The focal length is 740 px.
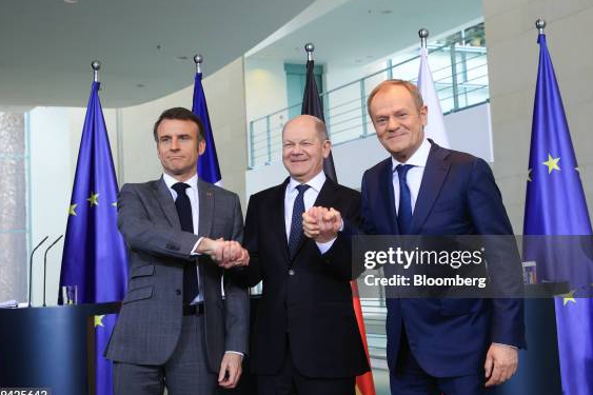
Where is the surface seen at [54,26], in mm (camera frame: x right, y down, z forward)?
(-2040, -1437, 6238)

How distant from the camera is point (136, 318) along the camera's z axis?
2537 millimetres

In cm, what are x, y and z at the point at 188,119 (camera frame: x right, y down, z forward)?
(-40, -29, 271)

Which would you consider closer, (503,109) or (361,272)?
(361,272)

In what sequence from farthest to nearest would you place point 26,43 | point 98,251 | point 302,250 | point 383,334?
point 383,334, point 26,43, point 98,251, point 302,250

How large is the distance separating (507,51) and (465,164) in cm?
587

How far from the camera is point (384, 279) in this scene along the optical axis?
80.7 inches

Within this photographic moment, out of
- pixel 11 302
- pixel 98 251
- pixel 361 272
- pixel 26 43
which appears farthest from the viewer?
pixel 26 43

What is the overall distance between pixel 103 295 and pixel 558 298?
2979 millimetres

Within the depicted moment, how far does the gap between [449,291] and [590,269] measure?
2.42 metres

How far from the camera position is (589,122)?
253 inches

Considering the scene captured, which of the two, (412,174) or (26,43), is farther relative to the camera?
(26,43)

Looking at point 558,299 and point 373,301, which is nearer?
point 373,301

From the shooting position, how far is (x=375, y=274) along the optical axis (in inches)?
81.0

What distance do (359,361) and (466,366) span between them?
537 millimetres

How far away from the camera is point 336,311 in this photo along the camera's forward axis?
256cm

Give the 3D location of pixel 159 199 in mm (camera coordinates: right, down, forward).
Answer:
(-495, 8, 2684)

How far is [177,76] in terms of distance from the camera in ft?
26.5

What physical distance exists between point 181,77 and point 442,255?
6520 millimetres

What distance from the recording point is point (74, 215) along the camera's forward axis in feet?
17.1

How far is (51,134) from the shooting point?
1829cm

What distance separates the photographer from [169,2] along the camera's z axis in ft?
19.2

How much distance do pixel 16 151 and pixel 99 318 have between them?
542 inches
